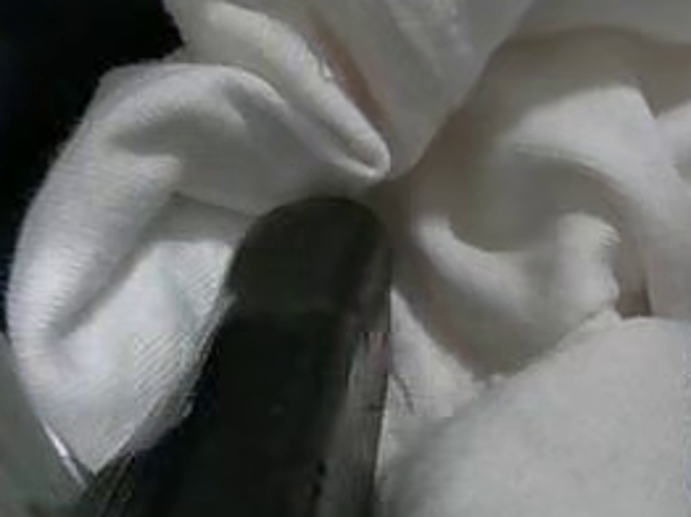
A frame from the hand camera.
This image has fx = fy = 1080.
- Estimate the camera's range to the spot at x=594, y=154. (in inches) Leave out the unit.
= 3.7
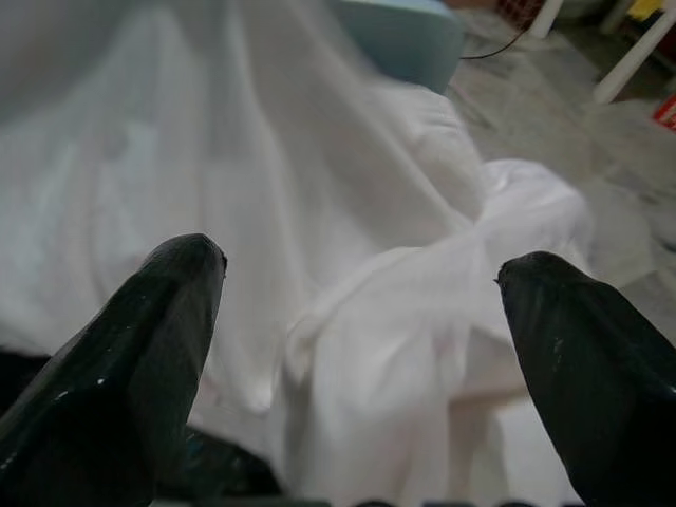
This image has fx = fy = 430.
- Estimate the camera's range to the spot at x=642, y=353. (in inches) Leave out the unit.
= 2.4
